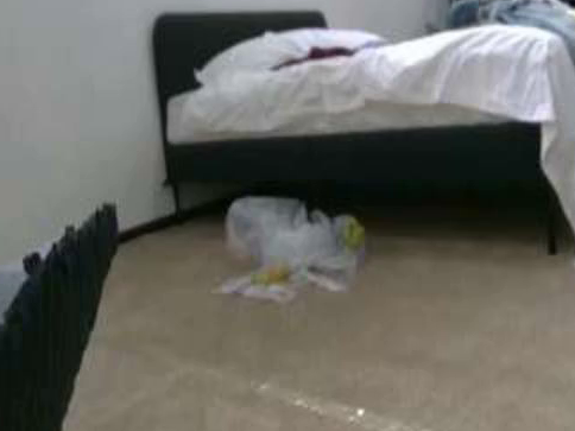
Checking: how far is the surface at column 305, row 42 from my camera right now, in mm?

3075 mm from the camera.

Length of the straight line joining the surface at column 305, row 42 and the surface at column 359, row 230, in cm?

My estimate is 122.2 cm.

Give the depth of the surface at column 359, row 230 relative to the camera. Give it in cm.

It's roughly 211.1 cm from the lens.

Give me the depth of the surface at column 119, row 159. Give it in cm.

Estimated at 289.1 cm.

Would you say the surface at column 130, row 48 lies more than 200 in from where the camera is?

nope

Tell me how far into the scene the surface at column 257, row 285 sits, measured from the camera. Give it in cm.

I'd say 194.0 cm.

